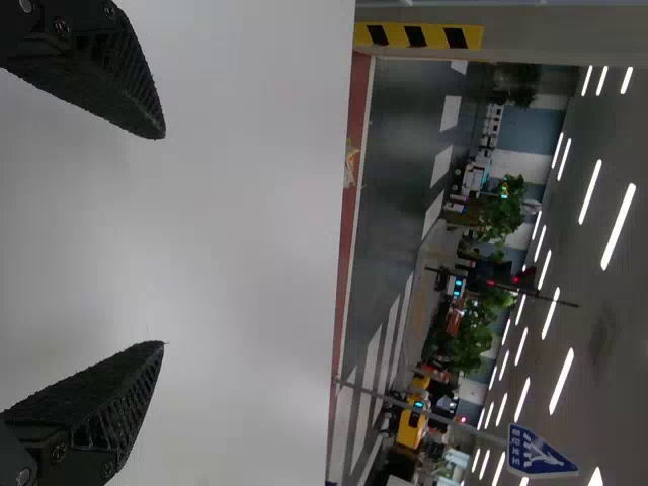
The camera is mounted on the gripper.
Point (408,106) vs point (313,471), which is nearer the lens?

point (313,471)

How much extra depth does point (468,194) have over point (31,146)? Round it. Don't use digits.

eight hundred ninety-eight centimetres

Tell me the distance from the camera to point (87,322). Round it. Don't use digits.

twenty-three centimetres

Find which of point (464,414) and point (170,457) lies farther from the camera.

point (464,414)

